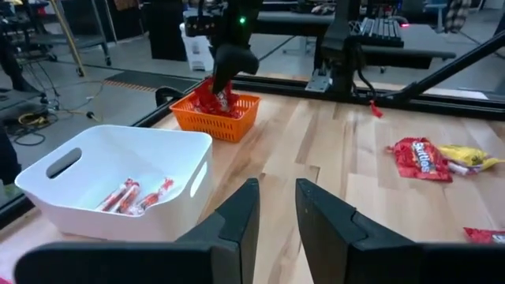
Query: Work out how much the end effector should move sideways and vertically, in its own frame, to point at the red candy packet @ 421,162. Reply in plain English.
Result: The alignment correction needed for the red candy packet @ 421,162 in the gripper frame is 25.4 cm to the right and 10.9 cm down.
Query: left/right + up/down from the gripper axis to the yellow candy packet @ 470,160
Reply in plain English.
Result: The alignment correction needed for the yellow candy packet @ 470,160 in the tool frame is 33.3 cm to the right and 10.6 cm down.
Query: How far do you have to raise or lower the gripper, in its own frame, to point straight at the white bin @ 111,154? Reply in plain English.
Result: For the arm to point straight at the white bin @ 111,154, its up/down shift in the gripper frame is 9.2 cm down.
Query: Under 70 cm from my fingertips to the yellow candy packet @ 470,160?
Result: yes
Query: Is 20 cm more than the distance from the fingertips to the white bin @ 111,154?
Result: no
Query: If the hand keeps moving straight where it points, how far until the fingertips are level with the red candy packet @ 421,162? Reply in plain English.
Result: The red candy packet @ 421,162: 27.2 cm.
